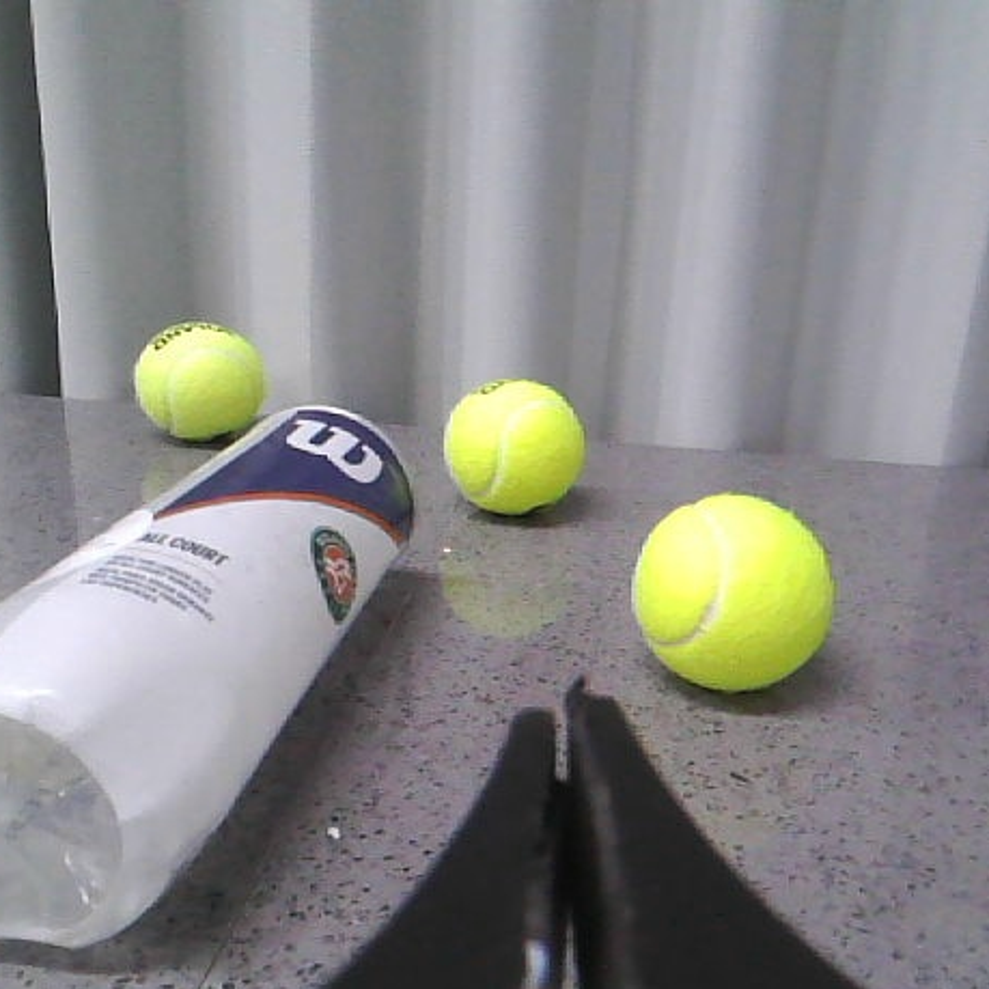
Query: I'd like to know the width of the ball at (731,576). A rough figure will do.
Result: 7 cm
